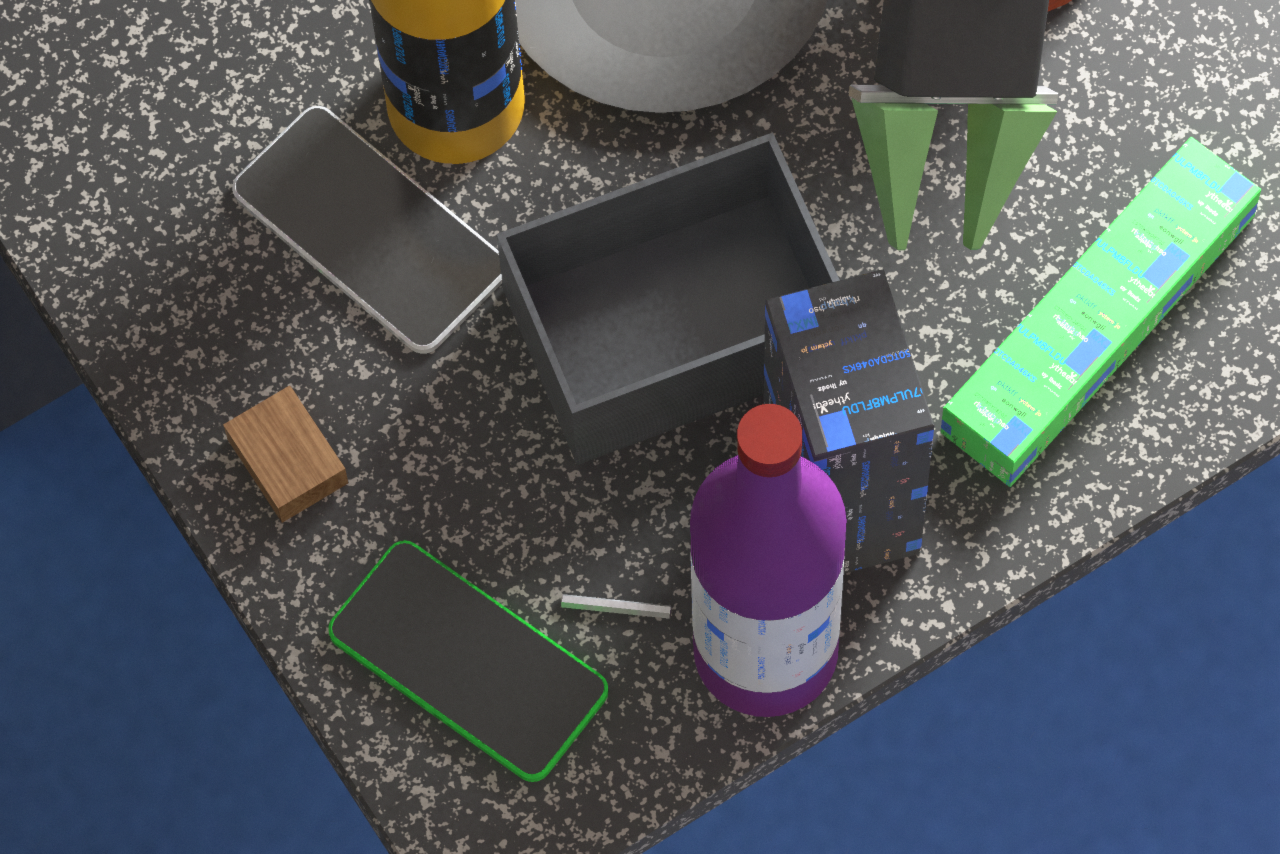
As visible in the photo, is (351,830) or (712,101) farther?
(351,830)

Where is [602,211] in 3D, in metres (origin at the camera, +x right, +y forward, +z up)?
(-0.020, 2.396, 0.114)

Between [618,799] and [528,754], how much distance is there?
5.2 centimetres

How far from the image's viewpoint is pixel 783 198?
7.931 feet

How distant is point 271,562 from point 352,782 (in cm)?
13.0

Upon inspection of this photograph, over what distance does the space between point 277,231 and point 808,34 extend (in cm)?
31.0

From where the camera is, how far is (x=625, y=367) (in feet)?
7.96

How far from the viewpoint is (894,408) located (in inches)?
87.46

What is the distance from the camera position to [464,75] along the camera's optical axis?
2380 millimetres

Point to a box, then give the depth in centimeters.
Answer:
[1099, 311], 239.6 centimeters

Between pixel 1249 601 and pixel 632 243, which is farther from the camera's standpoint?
pixel 1249 601

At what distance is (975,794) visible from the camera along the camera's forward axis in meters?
3.30

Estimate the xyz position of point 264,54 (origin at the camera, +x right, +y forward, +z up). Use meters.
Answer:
(-0.208, 2.504, 0.206)

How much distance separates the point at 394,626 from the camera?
7.769ft

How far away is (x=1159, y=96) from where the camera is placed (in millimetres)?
2483

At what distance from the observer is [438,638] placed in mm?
2365

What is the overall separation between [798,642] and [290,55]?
0.48 meters
